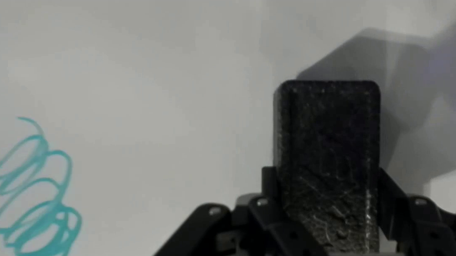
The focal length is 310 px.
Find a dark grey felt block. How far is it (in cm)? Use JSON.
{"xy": [326, 147], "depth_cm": 14.0}
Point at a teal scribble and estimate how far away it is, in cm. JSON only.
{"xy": [49, 213], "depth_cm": 19.3}
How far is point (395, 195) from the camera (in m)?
0.133
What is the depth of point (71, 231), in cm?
19.3
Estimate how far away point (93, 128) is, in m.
0.183
